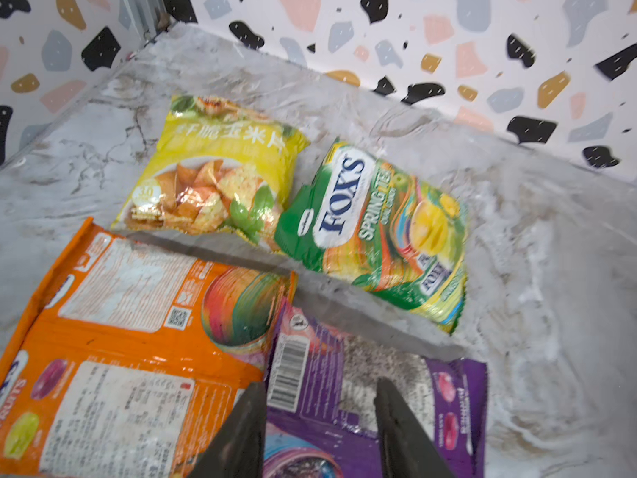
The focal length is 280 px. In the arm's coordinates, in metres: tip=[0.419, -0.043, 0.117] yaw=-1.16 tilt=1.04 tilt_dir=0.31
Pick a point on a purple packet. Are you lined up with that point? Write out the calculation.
Purple packet: at (326, 365)
Spot straight below the gripper: (304, 405)
Gap right in the image ~ 0.012 m
Gap up in the image ~ 0.018 m
Image right, in the arm's axes = (cos(yaw), sin(yaw)) = (cos(-1.16), sin(-1.16)) = (0.399, -0.917)
Image up, in the arm's axes = (-sin(yaw), cos(yaw)) = (0.917, 0.399)
Move = gap right * image right + gap up * image up = 0.012 * (0.399, -0.917) + 0.018 * (0.917, 0.399) = (0.021, -0.004) m
New position = tip + move = (0.419, -0.043) + (0.021, -0.004) = (0.440, -0.047) m
Length of the move = sqrt(0.021**2 + (-0.004)**2) = 0.021 m
Lined up (within 0.02 m)? 0.021 >= 0.02, so no
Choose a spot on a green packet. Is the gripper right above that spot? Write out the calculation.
Green packet: at (372, 228)
Spot straight below the gripper: (304, 405)
Gap right in the image ~ 0.048 m
Gap up in the image ~ 0.109 m
Image right, in the arm's axes = (cos(yaw), sin(yaw)) = (cos(-1.16), sin(-1.16)) = (0.399, -0.917)
Image up, in the arm's axes = (-sin(yaw), cos(yaw)) = (0.917, 0.399)
Move = gap right * image right + gap up * image up = 0.048 * (0.399, -0.917) + 0.109 * (0.917, 0.399) = (0.119, -0.001) m
New position = tip + move = (0.419, -0.043) + (0.119, -0.001) = (0.538, -0.044) m
Length of the move = sqrt(0.119**2 + (-0.001)**2) = 0.119 m
Lined up (within 0.02 m)? 0.119 >= 0.02, so no
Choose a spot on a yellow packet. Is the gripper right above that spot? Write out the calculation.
Yellow packet: at (214, 184)
Spot straight below the gripper: (304, 405)
Gap right in the image ~ -0.070 m
Gap up in the image ~ 0.129 m
Image right, in the arm's axes = (cos(yaw), sin(yaw)) = (cos(-1.16), sin(-1.16)) = (0.399, -0.917)
Image up, in the arm's axes = (-sin(yaw), cos(yaw)) = (0.917, 0.399)
Move = gap right * image right + gap up * image up = -0.070 * (0.399, -0.917) + 0.129 * (0.917, 0.399) = (0.090, 0.116) m
New position = tip + move = (0.419, -0.043) + (0.090, 0.116) = (0.509, 0.073) m
Length of the move = sqrt(0.090**2 + 0.116**2) = 0.147 m
Lined up (within 0.02 m)? 0.147 >= 0.02, so no
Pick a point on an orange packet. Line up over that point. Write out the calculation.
Orange packet: at (137, 349)
Spot straight below the gripper: (304, 405)
Gap right in the image ~ -0.091 m
Gap up in the image ~ 0.024 m
Image right, in the arm's axes = (cos(yaw), sin(yaw)) = (cos(-1.16), sin(-1.16)) = (0.399, -0.917)
Image up, in the arm's axes = (-sin(yaw), cos(yaw)) = (0.917, 0.399)
Move = gap right * image right + gap up * image up = -0.091 * (0.399, -0.917) + 0.024 * (0.917, 0.399) = (-0.014, 0.093) m
New position = tip + move = (0.419, -0.043) + (-0.014, 0.093) = (0.405, 0.050) m
Length of the move = sqrt((-0.014)**2 + 0.093**2) = 0.094 m
Lined up to begin with (within 0.02 m)? 0.094 >= 0.02, so no
